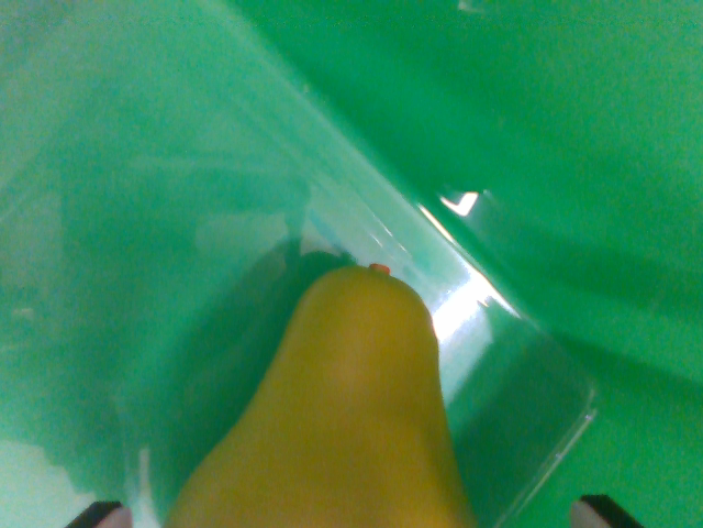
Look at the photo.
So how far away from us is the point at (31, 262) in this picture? approximately 140 mm
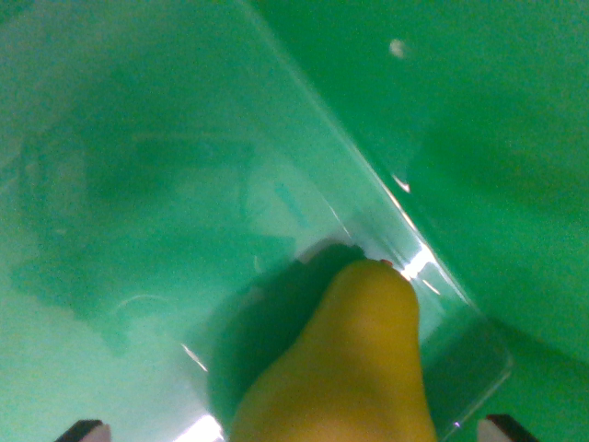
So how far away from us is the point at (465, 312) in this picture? approximately 228 mm
